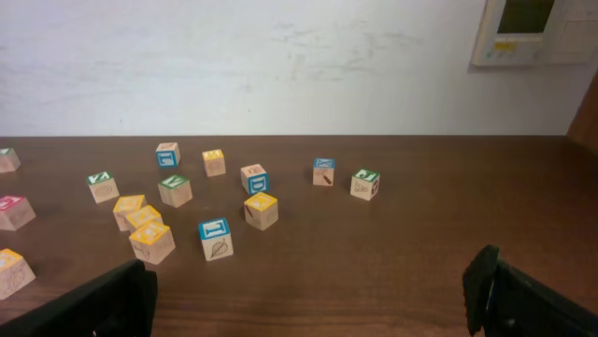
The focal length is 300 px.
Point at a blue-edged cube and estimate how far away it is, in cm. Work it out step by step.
Pixel: (166, 151)
Opposite edges: (168, 143), (168, 167)
Size in pixels = 167 - 143 = 24 px
Physical size ≈ 3.9 cm
Depth = focal length * physical size / size in pixels = 300 * 3.9 / 24 = 48.8 cm
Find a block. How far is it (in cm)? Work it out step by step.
Pixel: (215, 230)
Opposite edges: (211, 219), (221, 258)
Size in pixels = sqrt((221 - 211)^2 + (258 - 219)^2) = 40 px
Physical size ≈ 4.3 cm
Depth = focal length * physical size / size in pixels = 300 * 4.3 / 40 = 32.2 cm
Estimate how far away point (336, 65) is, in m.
0.56
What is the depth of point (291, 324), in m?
0.26
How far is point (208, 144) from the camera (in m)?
0.59
